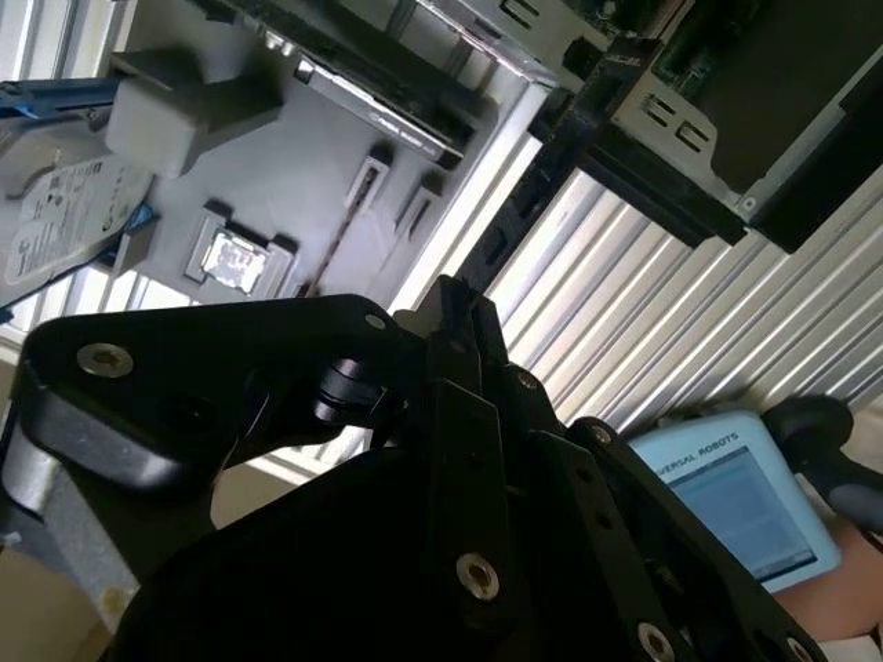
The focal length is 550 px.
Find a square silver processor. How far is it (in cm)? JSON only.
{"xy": [235, 261], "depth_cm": 35.9}
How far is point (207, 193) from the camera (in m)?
0.348
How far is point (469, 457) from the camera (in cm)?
8.1
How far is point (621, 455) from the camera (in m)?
0.109
